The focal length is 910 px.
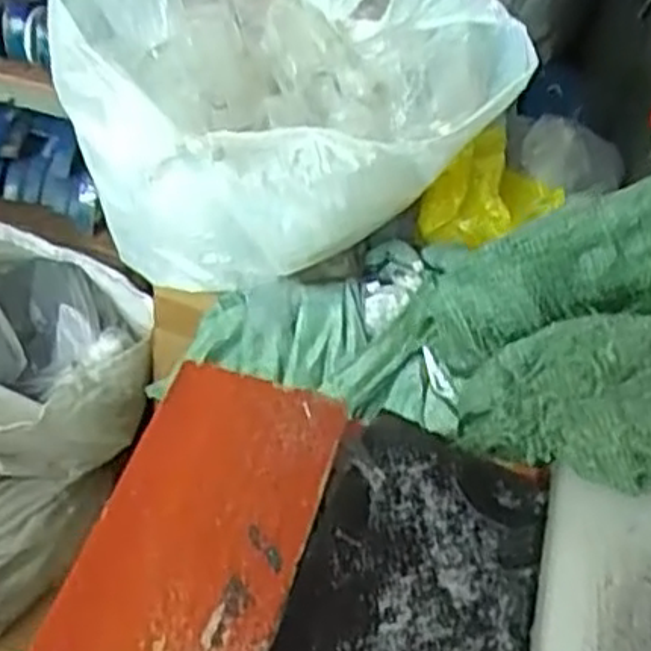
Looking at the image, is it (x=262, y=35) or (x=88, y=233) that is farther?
(x=88, y=233)

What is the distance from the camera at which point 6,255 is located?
1.437m

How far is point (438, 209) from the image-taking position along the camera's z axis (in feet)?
4.575

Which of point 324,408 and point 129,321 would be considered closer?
point 324,408

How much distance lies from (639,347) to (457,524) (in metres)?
0.146

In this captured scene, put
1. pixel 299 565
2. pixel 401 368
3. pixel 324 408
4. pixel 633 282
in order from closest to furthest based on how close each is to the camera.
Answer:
1. pixel 299 565
2. pixel 324 408
3. pixel 633 282
4. pixel 401 368

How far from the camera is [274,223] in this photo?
1129 millimetres

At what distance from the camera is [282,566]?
483mm

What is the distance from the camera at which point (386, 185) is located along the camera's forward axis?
3.661 ft

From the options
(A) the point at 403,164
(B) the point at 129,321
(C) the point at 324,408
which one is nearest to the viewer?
(C) the point at 324,408

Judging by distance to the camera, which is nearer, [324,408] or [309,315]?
[324,408]

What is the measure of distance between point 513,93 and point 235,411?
2.623 feet

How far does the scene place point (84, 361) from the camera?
1.381 metres

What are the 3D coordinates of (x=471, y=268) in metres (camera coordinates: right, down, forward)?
(0.109, -0.042, 0.679)

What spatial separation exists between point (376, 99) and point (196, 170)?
0.336m

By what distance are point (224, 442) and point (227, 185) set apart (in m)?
0.557

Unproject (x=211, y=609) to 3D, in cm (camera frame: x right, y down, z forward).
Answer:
(-5.9, 14.6, 45.8)

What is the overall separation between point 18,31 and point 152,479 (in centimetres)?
83.1

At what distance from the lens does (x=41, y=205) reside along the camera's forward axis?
59.50 inches

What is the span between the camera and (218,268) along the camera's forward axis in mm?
1236

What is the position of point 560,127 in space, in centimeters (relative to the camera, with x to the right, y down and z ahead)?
(41.0, -34.2, 159.4)

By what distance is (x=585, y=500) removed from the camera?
507mm

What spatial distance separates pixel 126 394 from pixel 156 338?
0.340 feet
